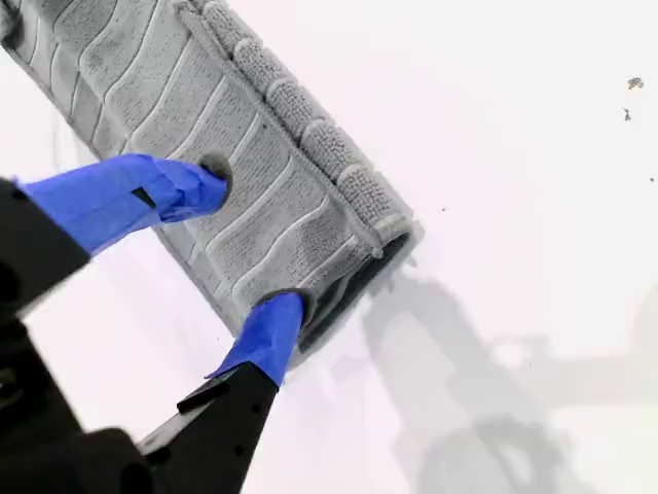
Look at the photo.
measured depth of pixel [457, 148] ... 0.159 metres
measured depth of pixel [607, 436] ... 0.148 metres
measured depth of pixel [571, 293] ... 0.149 metres
